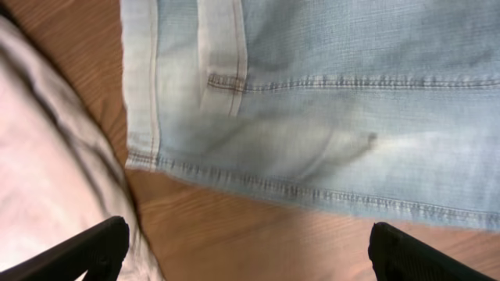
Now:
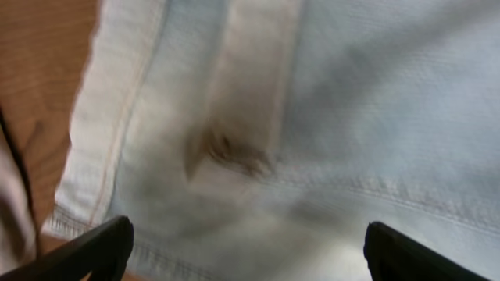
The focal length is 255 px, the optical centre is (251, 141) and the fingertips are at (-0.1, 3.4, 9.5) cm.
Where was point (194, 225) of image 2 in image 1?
[215, 141]
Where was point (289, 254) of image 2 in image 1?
[278, 144]
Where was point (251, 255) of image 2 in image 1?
[256, 151]
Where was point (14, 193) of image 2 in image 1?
[103, 147]
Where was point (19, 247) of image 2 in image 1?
[116, 179]
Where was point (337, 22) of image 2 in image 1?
out of view
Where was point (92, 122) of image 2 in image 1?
[135, 90]
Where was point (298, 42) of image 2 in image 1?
out of view
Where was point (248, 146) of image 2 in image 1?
[228, 74]
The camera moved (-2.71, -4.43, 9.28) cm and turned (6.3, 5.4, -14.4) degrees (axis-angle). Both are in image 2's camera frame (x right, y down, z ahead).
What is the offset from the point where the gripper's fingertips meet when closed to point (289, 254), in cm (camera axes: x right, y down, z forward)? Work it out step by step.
Match in image 1: (278, 144)
Lens distortion: small
Corrected for the turn = (278, 144) rotated by (-6.3, -5.4, 14.4) degrees = (249, 175)
Shift in y = 175 - 254 = -79 px
Pixels from centre = 175 - 141 = 34 px
Depth = (focal length * move down - pixels from centre * move ahead) / shift = (255 * (-4.43) - 34 * 9.28) / (-79) = (-1129.65 - 315.52) / (-79) = -1445.17 / (-79) = 18.3 cm
Right of the camera ≈ 2.8 cm
Down from the camera ≈ 8.3 cm
From the fingertips = (right, down, depth) - fingertips = (2.8, 8.3, 18.3) - (-0.1, 3.4, 9.5) = (2.9, 4.9, 8.8) cm
Between the fingers? no
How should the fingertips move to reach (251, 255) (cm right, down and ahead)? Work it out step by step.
Match in image 1: (256, 151)
Lens distortion: small
Corrected for the turn = (256, 151) rotated by (-6.3, -5.4, 14.4) degrees = (226, 177)
Shift in y = 177 - 255 = -78 px
Pixels from centre = 177 - 141 = 36 px
Depth = (focal length * move down - pixels from centre * move ahead) / shift = (255 * (-4.43) - 36 * 9.28) / (-78) = (-1129.65 - 334.08) / (-78) = -1463.73 / (-78) = 18.8 cm
Right of the camera = (x - centre x) * depth / focal length = (251 - 251) * 18.8 / 255 = 0.0 cm
Down from the camera = (y - centre y) * depth / focal length = (255 - 141) * 18.8 / 255 = 8.4 cm
From the fingertips = (right, down, depth) - fingertips = (0.0, 8.4, 18.8) - (-0.1, 3.4, 9.5) = (0.1, 5.0, 9.3) cm
Between the fingers? no
